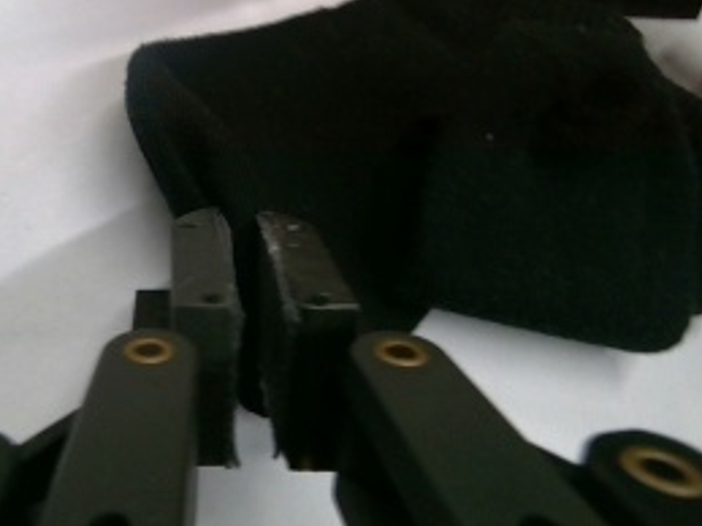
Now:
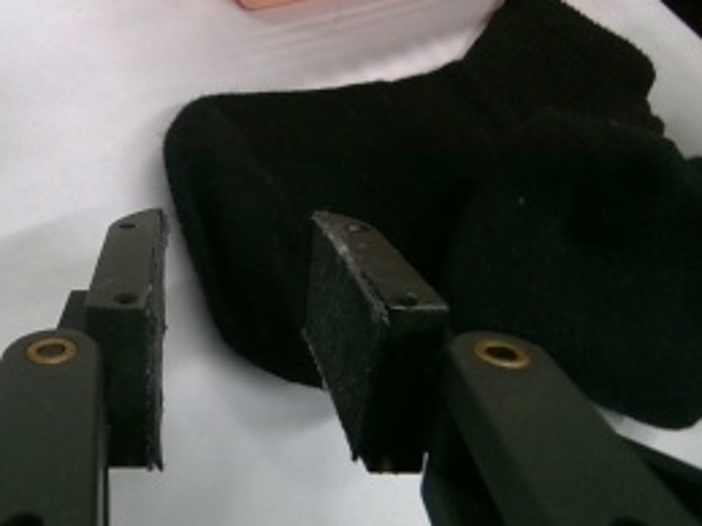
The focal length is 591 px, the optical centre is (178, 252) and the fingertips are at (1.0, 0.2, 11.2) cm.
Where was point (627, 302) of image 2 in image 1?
[596, 224]
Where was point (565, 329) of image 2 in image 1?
[544, 270]
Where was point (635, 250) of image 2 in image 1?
[603, 165]
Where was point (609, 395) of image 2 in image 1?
[599, 330]
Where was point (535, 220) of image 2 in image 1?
[502, 156]
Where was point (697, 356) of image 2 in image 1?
[666, 265]
